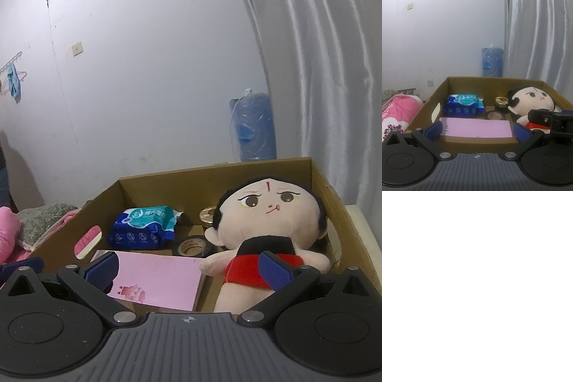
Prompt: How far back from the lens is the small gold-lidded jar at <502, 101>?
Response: approx. 15.2 inches

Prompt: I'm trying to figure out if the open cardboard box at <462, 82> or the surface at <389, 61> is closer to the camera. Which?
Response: the open cardboard box at <462, 82>

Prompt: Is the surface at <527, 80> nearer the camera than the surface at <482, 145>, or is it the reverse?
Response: the surface at <482, 145>

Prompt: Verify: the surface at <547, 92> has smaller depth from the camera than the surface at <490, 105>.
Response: yes

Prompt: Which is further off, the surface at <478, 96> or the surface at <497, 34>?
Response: the surface at <497, 34>

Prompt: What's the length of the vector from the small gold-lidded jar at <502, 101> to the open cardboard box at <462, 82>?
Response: approx. 6.1 inches

